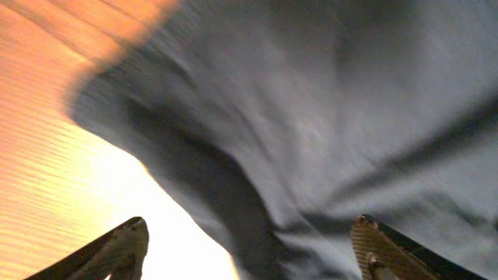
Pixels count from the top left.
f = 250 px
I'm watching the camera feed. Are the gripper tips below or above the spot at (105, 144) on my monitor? The gripper tips appear below the spot at (105, 144) in the photo.
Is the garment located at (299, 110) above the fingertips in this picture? Yes.
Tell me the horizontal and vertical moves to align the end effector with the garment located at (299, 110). Lining up the fingers on the garment means moving them 0.034 m right and 0.015 m up.
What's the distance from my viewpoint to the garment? In camera coordinates, the garment has a depth of 0.172 m.
